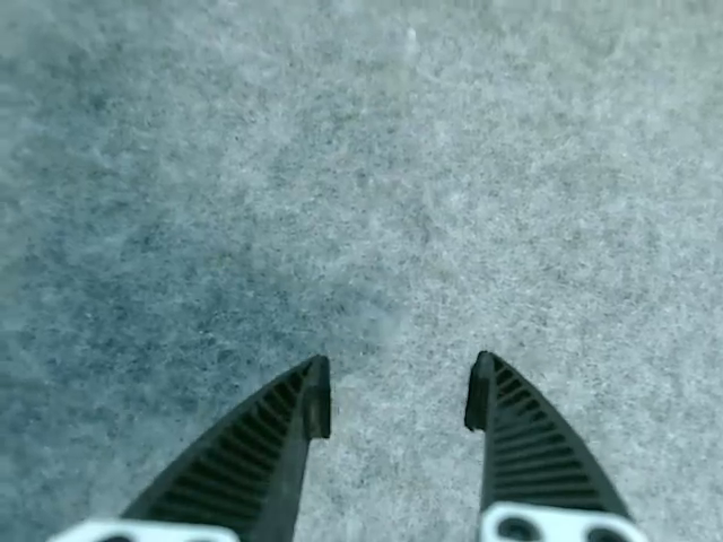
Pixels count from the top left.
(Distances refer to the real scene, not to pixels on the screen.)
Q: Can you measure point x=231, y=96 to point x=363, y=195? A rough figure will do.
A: About 56 millimeters
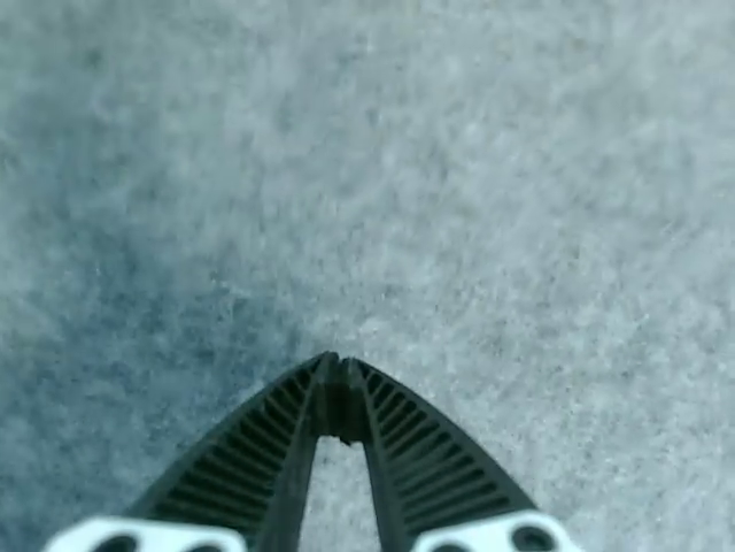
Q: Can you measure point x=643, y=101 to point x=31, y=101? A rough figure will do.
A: About 201 millimeters
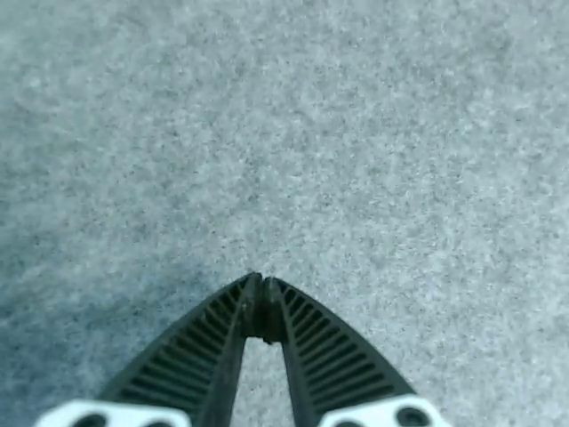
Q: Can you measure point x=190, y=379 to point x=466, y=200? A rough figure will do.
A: About 126 millimeters
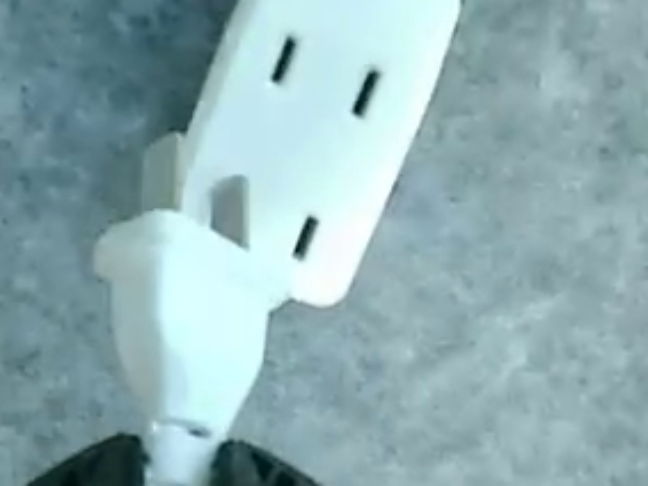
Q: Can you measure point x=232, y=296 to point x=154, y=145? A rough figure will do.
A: About 33 millimeters
